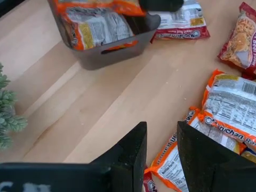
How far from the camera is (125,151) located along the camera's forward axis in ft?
0.22

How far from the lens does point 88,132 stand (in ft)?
0.91

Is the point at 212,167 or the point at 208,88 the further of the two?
the point at 208,88

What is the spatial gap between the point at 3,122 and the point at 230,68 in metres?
0.37

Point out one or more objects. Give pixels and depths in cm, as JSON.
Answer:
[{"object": "orange packet", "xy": [250, 112], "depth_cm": 24.3}]

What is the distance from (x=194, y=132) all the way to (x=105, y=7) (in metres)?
0.26

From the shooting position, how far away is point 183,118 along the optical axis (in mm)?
296

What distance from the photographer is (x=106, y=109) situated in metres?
0.29

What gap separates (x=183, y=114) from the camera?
11.76 inches

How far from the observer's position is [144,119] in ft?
0.95

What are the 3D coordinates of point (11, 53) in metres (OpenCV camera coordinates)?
(-0.190, -0.069, 0.300)

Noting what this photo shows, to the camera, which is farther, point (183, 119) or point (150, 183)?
point (183, 119)

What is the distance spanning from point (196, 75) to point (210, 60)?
5.0 cm

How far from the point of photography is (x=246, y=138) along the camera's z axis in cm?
23.7

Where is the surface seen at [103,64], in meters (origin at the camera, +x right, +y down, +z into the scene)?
(-0.041, -0.053, 0.297)

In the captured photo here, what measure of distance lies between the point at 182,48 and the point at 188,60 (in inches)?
1.10

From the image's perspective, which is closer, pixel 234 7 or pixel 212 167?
pixel 212 167

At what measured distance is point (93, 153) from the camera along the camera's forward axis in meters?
0.27
